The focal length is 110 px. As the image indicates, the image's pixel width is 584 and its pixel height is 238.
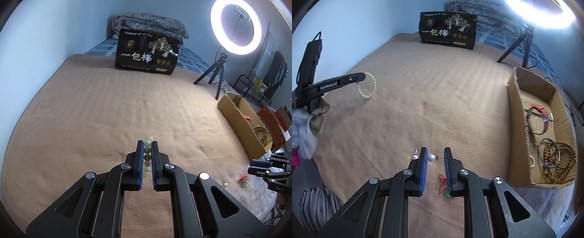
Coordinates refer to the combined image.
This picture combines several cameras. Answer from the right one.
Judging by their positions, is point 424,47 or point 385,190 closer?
point 385,190

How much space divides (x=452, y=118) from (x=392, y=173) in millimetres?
144

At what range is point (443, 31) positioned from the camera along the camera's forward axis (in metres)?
0.339

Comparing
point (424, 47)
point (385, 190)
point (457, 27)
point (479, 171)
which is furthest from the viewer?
point (424, 47)

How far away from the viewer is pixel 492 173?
0.490 feet

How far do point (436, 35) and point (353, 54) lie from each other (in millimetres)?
397

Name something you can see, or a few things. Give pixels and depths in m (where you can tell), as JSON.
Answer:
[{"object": "box", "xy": [518, 117], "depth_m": 0.152}, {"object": "bracelet", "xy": [368, 86]}, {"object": "pearl stud", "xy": [431, 157], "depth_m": 0.116}]

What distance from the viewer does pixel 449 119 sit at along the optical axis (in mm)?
205

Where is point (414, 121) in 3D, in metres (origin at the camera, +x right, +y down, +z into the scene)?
(-0.040, 0.000, 0.208)

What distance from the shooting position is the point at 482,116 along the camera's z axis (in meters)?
0.204

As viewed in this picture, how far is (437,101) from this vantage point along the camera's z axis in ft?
0.755

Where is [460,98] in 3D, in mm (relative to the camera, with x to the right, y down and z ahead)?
(52, -49, 231)

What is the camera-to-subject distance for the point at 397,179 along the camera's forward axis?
70mm

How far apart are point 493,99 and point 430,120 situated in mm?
148

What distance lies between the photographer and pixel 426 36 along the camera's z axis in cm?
37.7

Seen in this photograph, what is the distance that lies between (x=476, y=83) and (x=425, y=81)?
0.418 ft

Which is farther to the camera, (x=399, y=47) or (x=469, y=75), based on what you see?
(x=399, y=47)

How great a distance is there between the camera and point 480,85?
249 millimetres
